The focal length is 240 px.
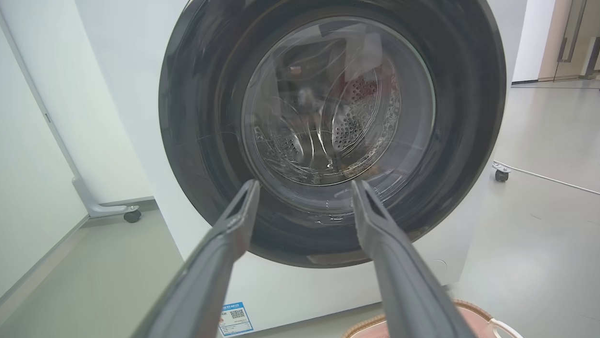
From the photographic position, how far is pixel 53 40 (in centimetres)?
76.1

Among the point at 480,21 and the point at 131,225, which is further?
the point at 131,225

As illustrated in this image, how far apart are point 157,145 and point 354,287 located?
1.600 feet

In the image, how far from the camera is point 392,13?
0.920ft

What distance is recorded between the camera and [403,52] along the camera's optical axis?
0.32m

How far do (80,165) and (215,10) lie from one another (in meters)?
1.11

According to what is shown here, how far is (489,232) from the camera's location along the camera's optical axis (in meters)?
0.78

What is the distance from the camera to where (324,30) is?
29.4cm

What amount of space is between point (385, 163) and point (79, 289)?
973mm

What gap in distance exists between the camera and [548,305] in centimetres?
53.5

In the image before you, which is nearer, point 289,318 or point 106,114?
point 289,318

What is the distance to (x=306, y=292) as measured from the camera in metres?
0.50

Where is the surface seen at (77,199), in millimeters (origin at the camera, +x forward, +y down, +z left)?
(958, 127, 945)

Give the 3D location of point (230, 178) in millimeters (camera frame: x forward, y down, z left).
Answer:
(342, 15, 101)

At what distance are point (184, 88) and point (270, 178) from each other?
6.86 inches

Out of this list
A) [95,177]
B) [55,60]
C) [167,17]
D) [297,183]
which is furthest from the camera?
[95,177]

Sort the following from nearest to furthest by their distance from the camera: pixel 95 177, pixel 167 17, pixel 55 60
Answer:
1. pixel 167 17
2. pixel 55 60
3. pixel 95 177

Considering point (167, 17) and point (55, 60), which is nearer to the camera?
point (167, 17)

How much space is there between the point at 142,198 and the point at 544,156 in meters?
2.08

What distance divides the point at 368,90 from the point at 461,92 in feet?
0.43

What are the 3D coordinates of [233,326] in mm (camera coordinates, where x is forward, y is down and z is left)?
(520, 368, 156)

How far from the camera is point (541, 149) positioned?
127.0 centimetres

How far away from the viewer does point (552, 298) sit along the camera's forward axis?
1.798 ft
